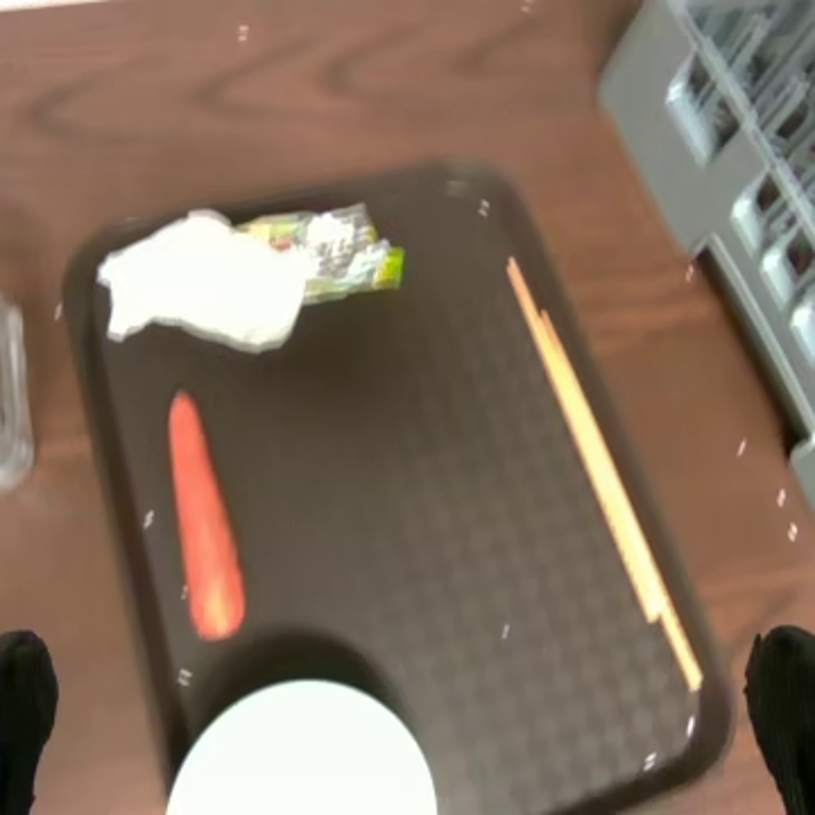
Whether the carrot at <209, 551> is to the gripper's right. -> no
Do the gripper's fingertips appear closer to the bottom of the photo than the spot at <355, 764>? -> no
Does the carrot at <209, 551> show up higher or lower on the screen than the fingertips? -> higher
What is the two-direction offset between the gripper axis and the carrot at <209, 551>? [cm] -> left: 10.0 cm and down: 16.1 cm
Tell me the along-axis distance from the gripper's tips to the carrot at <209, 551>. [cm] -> about 23.7 cm
